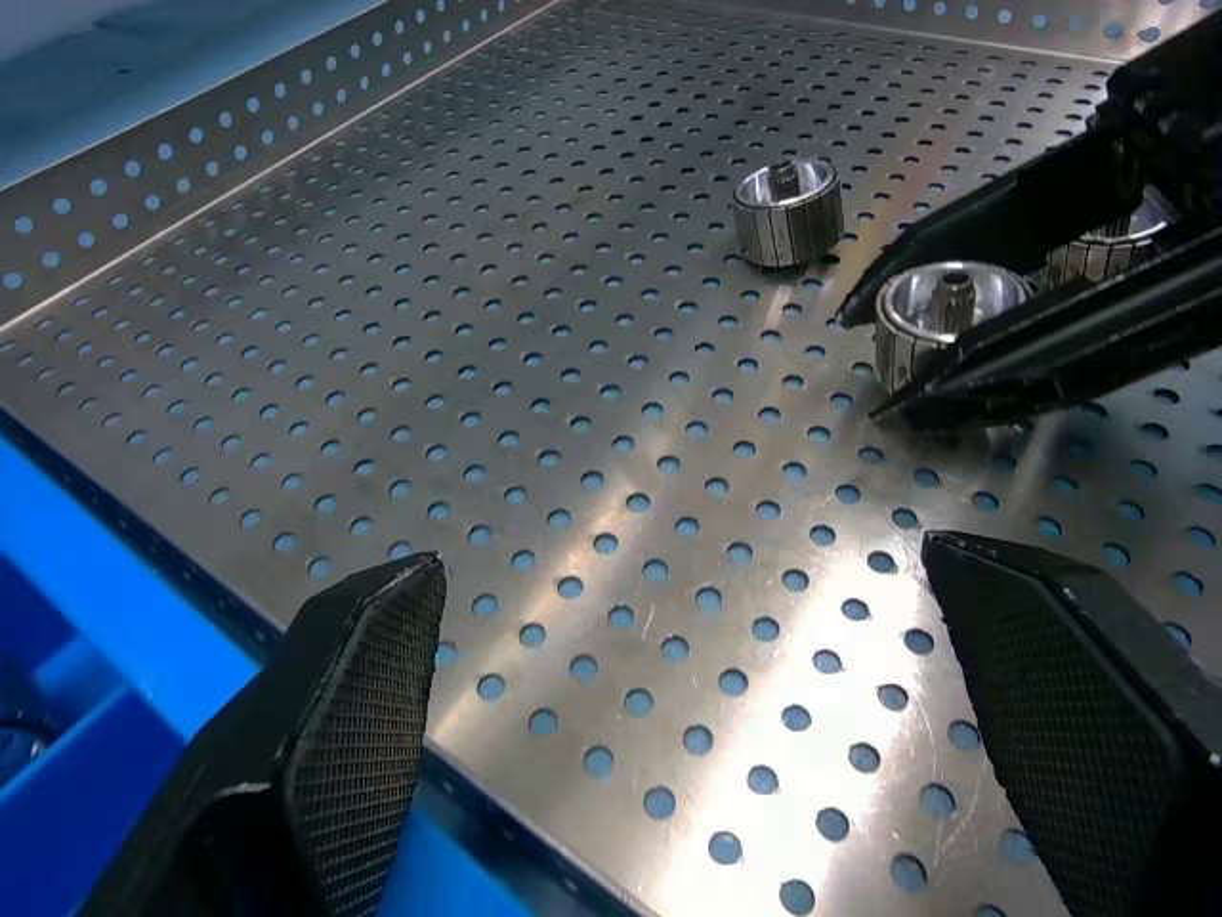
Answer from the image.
what's the real distance the held roller near <949, 308> to the loose roller near <789, 205>
Approximately 8.1 centimeters
How broad is the loose roller near <789, 205>?
Approximately 3.6 centimeters
Distance of the loose roller near <789, 205> from the lens?
Approximately 24.3 centimeters
